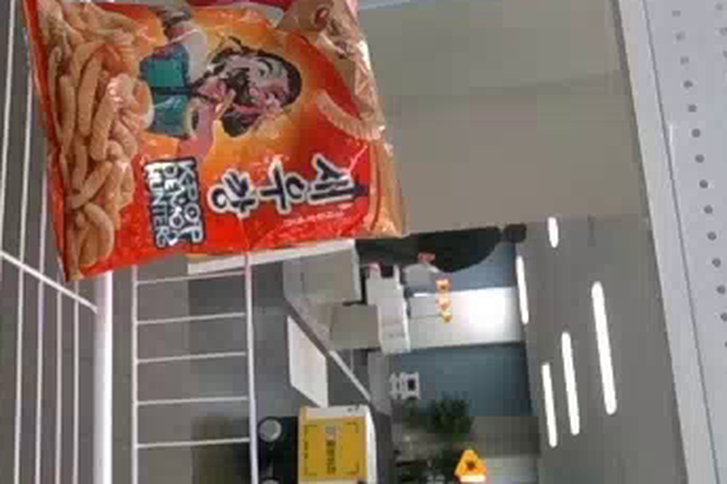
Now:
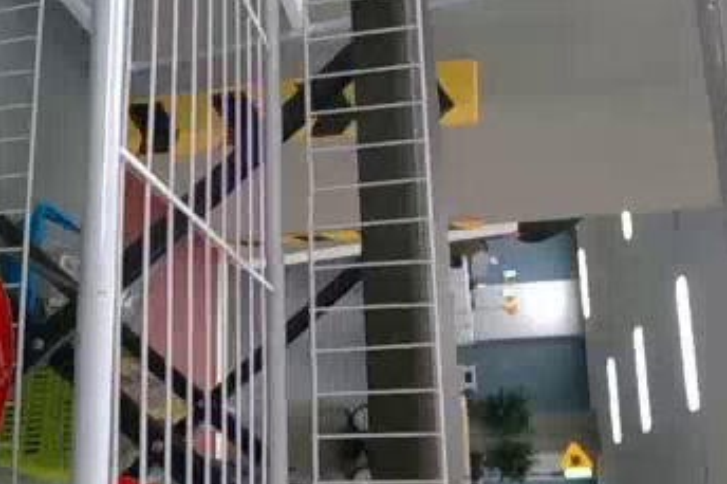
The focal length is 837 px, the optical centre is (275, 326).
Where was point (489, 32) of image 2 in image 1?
[419, 44]
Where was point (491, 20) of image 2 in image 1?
[420, 32]
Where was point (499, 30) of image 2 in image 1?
[429, 42]
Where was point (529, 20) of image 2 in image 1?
[457, 31]
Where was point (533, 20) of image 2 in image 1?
[461, 31]
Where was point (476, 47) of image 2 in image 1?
[407, 58]
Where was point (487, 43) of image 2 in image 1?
[417, 54]
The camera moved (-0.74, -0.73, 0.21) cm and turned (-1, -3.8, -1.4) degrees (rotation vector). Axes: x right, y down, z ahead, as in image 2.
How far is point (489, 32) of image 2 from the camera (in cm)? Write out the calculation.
Match in image 1: (419, 44)
Lens distortion: small
Without the rotation = (419, 44) rotated by (1, 3.8, 1.4) degrees = (485, 28)
Disparity in x = 485 - 489 = -4 px, too small to triangulate
Depth ~ 160.4 cm
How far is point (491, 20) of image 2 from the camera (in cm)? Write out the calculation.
Match in image 1: (420, 32)
Lens distortion: small
Without the rotation = (420, 32) rotated by (1, 3.8, 1.4) degrees = (487, 16)
Disparity in x = 487 - 491 = -4 px, too small to triangulate
Depth ~ 160.8 cm
